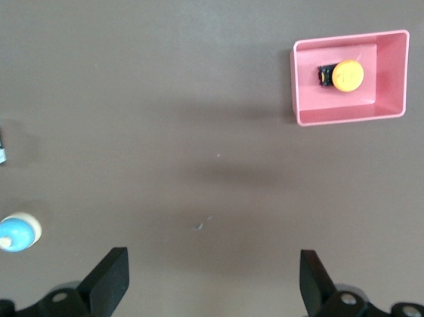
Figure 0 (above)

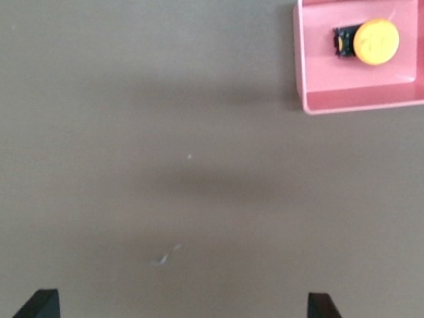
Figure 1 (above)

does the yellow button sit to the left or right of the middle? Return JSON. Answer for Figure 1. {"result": "right"}
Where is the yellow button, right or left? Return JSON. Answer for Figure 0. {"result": "right"}
